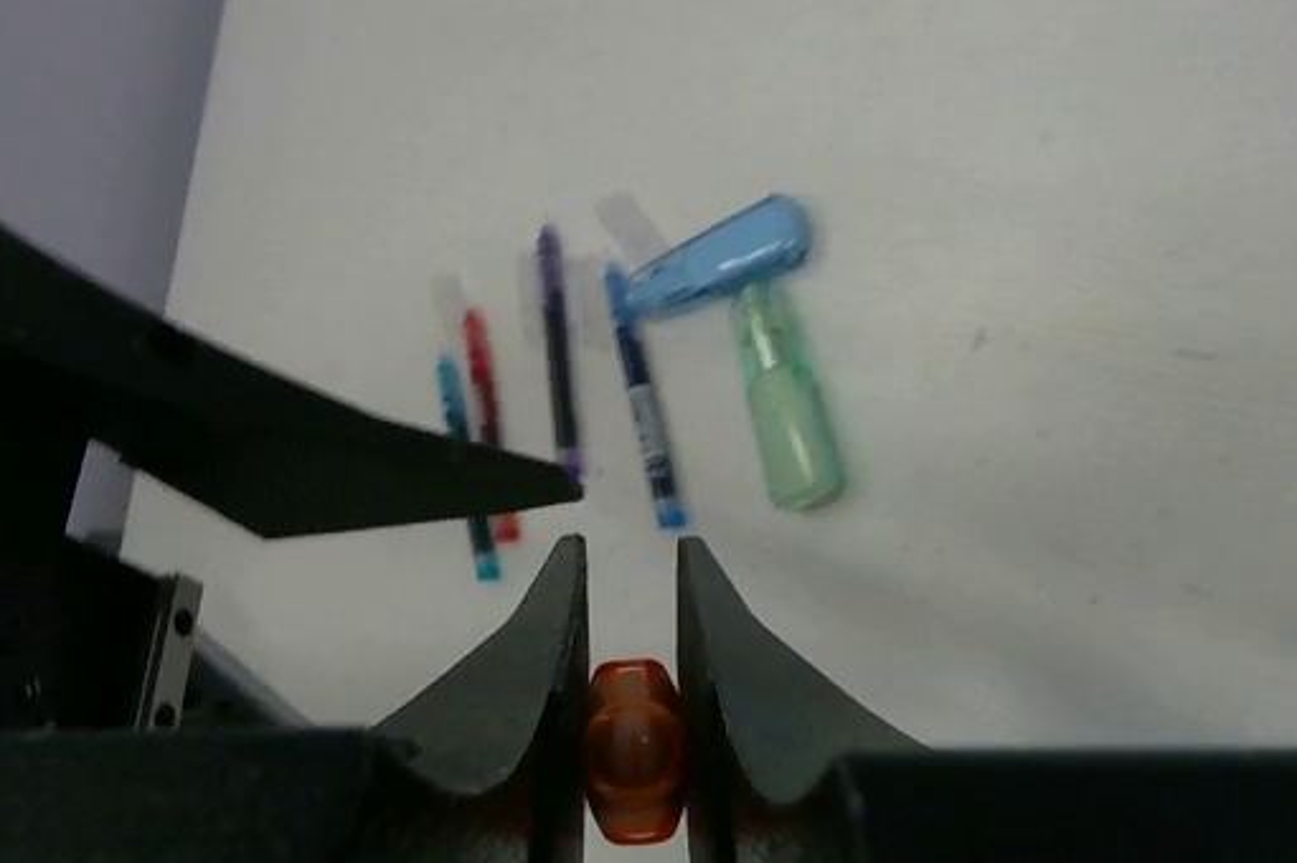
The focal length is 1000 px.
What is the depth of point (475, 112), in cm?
50.4
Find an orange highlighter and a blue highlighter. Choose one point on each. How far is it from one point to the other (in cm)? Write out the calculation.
Orange highlighter: at (635, 750), depth ≈ 11.4 cm
Blue highlighter: at (719, 257), depth ≈ 37.0 cm
Gap across the image ≈ 10.0 cm
Depth gap = 37.0 - 11.4 = 25.6 cm
Total distance = √(gap across the image² + depth gap²) = √(10.0² + 25.6²) = 27.5 cm
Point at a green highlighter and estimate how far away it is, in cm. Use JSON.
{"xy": [785, 402], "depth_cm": 34.6}
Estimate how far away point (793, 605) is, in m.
0.35
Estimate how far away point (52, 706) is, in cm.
17.9
